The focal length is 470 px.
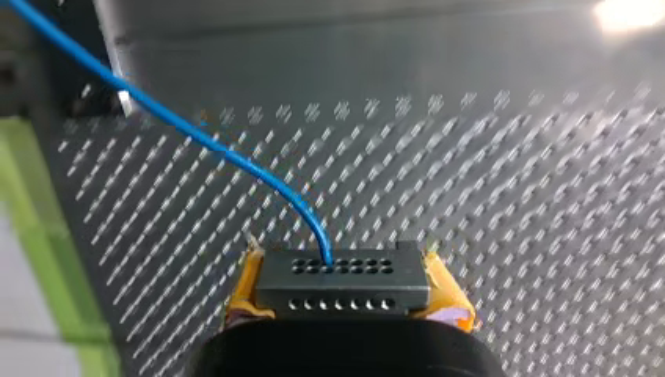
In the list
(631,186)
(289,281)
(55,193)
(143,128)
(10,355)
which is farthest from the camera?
(10,355)

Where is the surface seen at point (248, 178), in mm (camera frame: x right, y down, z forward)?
(-62, -17, 340)

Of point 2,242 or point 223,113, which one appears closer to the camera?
point 223,113

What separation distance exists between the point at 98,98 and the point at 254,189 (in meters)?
0.123

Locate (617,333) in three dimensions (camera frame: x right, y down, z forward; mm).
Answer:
(208, 97, 349)

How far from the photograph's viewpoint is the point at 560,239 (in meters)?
0.327

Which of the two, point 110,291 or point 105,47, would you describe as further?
point 110,291

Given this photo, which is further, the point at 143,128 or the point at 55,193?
the point at 55,193

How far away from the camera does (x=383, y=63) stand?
29.3 centimetres

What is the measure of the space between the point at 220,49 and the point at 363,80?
94 millimetres

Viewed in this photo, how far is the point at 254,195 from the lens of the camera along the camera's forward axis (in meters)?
0.345

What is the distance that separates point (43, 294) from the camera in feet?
1.373

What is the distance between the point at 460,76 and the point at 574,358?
0.238m

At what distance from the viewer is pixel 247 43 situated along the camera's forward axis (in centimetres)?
30.0

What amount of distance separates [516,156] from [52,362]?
0.456 m

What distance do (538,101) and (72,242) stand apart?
365mm

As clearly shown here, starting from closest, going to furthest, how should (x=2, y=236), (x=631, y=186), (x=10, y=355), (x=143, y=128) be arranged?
(x=631, y=186) → (x=143, y=128) → (x=2, y=236) → (x=10, y=355)

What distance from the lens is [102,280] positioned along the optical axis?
400 millimetres

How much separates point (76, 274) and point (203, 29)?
0.240m

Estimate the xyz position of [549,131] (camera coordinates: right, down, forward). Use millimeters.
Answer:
(134, -44, 296)

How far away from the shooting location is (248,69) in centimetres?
30.7

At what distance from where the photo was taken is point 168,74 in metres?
0.316

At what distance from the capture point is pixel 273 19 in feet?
0.958
